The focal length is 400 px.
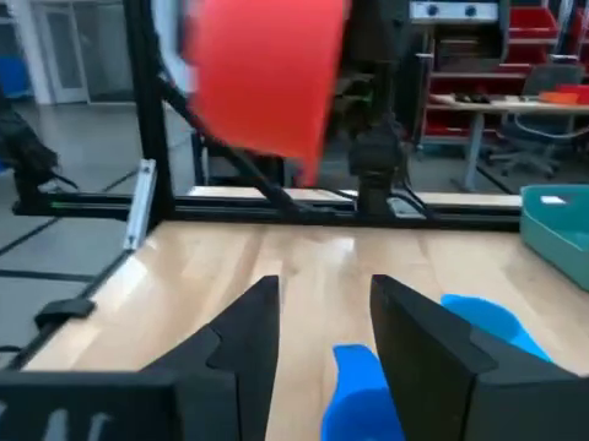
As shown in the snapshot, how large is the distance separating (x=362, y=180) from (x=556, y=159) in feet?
12.588

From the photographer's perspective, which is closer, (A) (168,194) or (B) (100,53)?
(A) (168,194)

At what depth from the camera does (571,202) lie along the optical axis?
59.7 centimetres

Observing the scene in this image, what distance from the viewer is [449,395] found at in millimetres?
65

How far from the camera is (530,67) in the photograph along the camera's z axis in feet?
11.590

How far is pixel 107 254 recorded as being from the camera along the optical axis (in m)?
2.282

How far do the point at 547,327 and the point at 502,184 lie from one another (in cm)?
321.2

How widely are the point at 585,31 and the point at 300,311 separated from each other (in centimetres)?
450.2

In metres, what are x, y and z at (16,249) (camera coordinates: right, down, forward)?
(-1.675, 0.173, 2.331)

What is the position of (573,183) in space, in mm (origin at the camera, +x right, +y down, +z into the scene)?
(2254, -303, 3232)

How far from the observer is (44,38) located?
4950 mm

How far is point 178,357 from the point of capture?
62 mm

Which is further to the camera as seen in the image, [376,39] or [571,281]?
[571,281]

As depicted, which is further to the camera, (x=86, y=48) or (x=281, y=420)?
(x=86, y=48)

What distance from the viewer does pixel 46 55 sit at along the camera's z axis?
5.006 m

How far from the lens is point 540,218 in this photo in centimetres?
58.7

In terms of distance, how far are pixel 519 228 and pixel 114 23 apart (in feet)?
19.226
